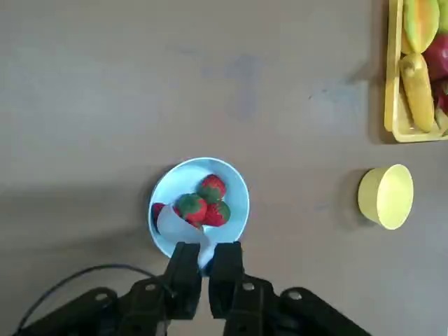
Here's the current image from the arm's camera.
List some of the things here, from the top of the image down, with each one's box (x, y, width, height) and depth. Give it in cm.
- yellow tray: [384, 0, 64, 142], 54.2 cm
- light blue bowl: [148, 158, 101, 99], 32.2 cm
- yellow cup: [358, 164, 56, 66], 51.9 cm
- red strawberry: [198, 174, 28, 30], 31.2 cm
- red strawberry: [174, 193, 33, 30], 29.8 cm
- red strawberry: [203, 201, 27, 26], 31.8 cm
- red strawberry: [151, 202, 14, 22], 29.5 cm

